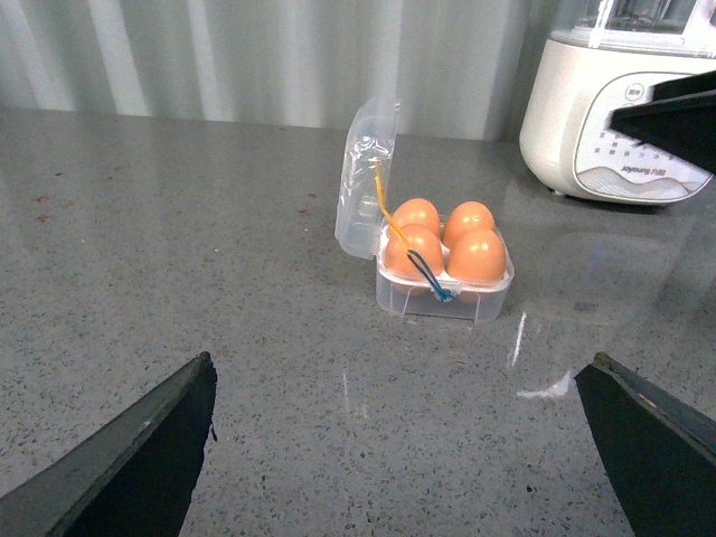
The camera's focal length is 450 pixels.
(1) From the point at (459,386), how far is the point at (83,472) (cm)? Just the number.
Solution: 24.2
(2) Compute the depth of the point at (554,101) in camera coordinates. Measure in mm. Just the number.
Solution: 506
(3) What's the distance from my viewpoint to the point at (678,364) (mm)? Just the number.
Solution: 305
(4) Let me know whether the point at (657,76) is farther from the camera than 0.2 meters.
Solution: yes
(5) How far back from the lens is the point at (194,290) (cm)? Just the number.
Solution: 35.2
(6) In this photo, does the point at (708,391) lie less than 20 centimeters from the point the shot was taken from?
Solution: no
